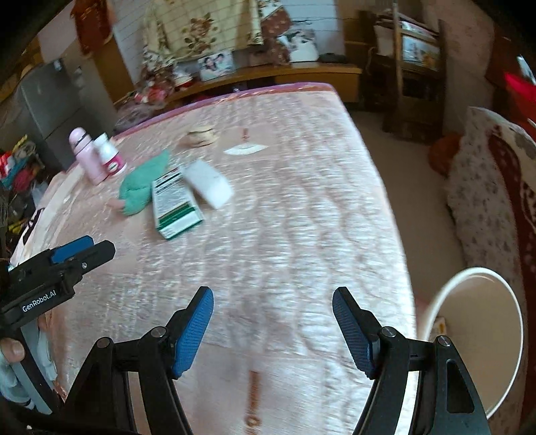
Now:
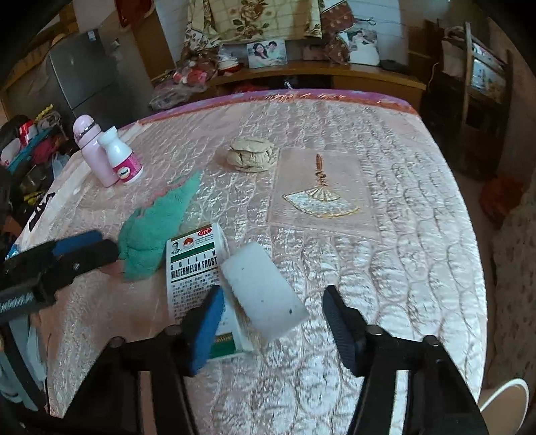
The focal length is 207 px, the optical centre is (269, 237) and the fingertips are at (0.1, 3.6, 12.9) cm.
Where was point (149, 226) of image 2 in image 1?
[140, 174]
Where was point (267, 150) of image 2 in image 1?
[212, 129]
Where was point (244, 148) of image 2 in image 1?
[196, 130]
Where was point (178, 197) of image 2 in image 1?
[157, 161]
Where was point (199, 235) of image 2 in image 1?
[171, 172]
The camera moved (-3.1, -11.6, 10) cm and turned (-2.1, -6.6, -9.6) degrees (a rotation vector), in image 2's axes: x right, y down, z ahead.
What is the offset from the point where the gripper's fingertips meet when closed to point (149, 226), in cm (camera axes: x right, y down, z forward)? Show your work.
In image 1: (140, 174)
Lens distortion: too large to triangulate
Estimated depth ~ 15.6 cm
Right of the camera ~ -10.3 cm
Down from the camera ~ -1.0 cm
Offset = (right, down, depth) - fingertips = (-10.3, -1.0, 15.6) - (0.1, 3.6, 12.9) = (-10.4, -4.6, 2.7) cm
Would closing now pinch that exact spot? no
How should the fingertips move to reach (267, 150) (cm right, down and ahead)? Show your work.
In image 1: (212, 129)
Lens distortion: too large to triangulate
Estimated depth ~ 22.3 cm
Right of the camera ~ -0.2 cm
Down from the camera ~ -10.0 cm
Offset = (right, down, depth) - fingertips = (-0.2, -10.0, 22.3) - (0.1, 3.6, 12.9) = (-0.3, -13.6, 9.4) cm
Would closing now pinch that exact spot? no
